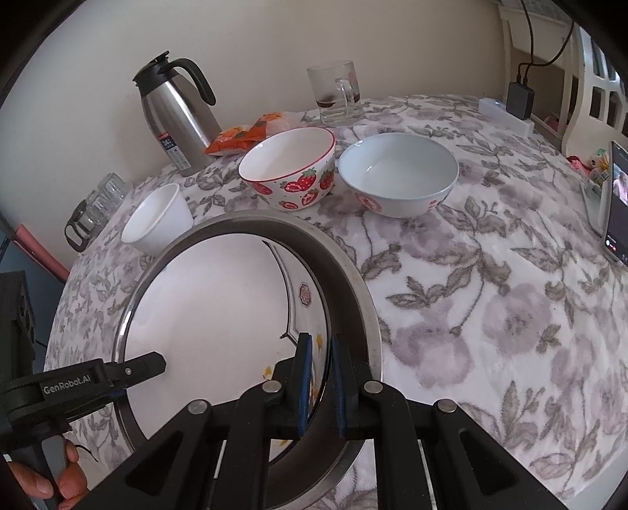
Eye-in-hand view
**Work out whether the pale blue bowl seen at (396,175) or the pan seen at (353,282) is the more distant one.**
The pale blue bowl is further.

**Is the small white bowl seen at (158,220) set back farther from the camera than the steel thermos jug seen at (177,106)? True or false?**
False.

**Between the spot at pixel (376,216) and the spot at pixel (322,270), which is further from where the shot was taken?**
It's the spot at pixel (376,216).

**With the strawberry bowl seen at (292,175) as zero, what's the depth of the spot at pixel (115,216)?**
About 0.254 metres further away.

**In this picture, how far from the camera is the spot at pixel (390,254)?**
0.206 metres or so.

**How far does the spot at pixel (280,334) lie from the point of view of this shot?**
Its depth is about 0.154 metres.

